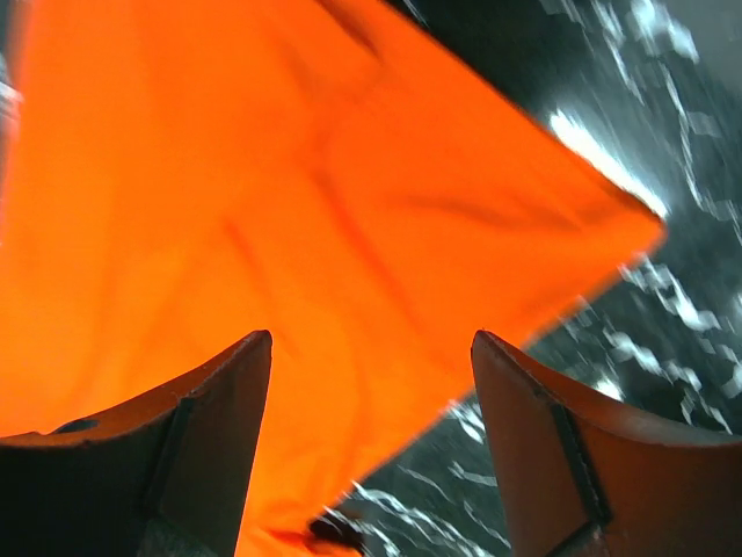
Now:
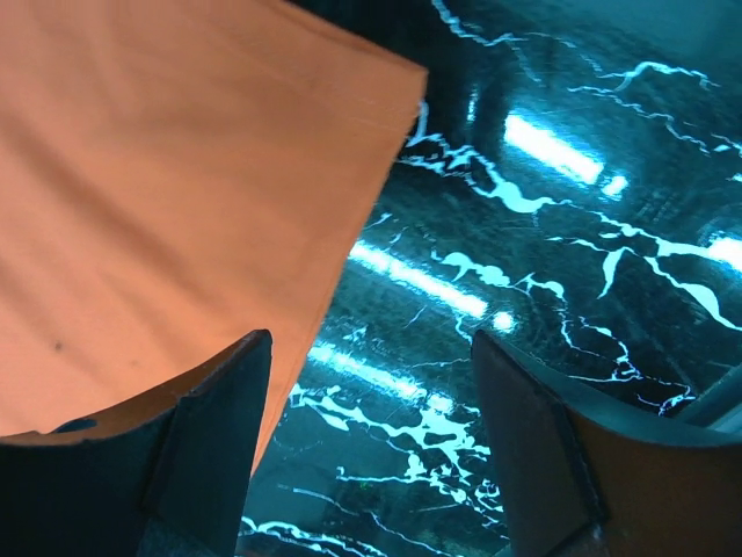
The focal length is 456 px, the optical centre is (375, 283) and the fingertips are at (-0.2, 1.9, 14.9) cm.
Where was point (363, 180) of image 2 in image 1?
[574, 281]
